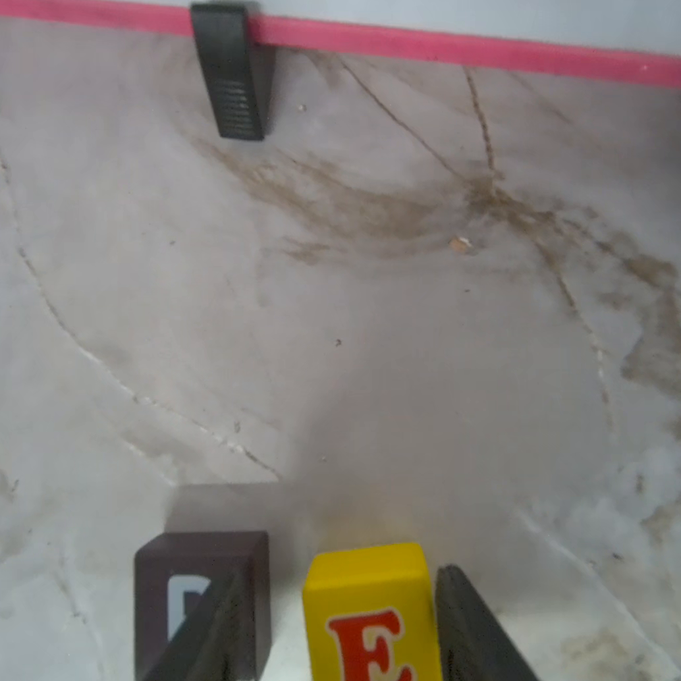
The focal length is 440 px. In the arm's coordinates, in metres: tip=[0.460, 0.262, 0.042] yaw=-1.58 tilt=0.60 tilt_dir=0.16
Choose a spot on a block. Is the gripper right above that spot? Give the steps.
Block: at (369, 587)
Where the gripper would land: (344, 589)
Gap right in the picture ≈ 0.006 m
Gap up in the picture ≈ 0.000 m
Picture right, in the arm's axes = (cos(yaw), sin(yaw)) = (cos(-1.58), sin(-1.58)) = (-0.009, -1.000)
Picture up, in the arm's axes = (-sin(yaw), cos(yaw)) = (1.000, -0.009)
Move = gap right × picture right + gap up × picture up = 0.006 × (-0.009, -1.000) + 0.000 × (1.000, -0.009) = (0.000, -0.006) m
Target = tip + move = (0.460, 0.262) + (0.000, -0.006) = (0.460, 0.256) m
Distance to move = √(0.000² + (-0.006)²) = 0.006 m
Lined up (within 0.02 m)? 0.006 < 0.02, so yes
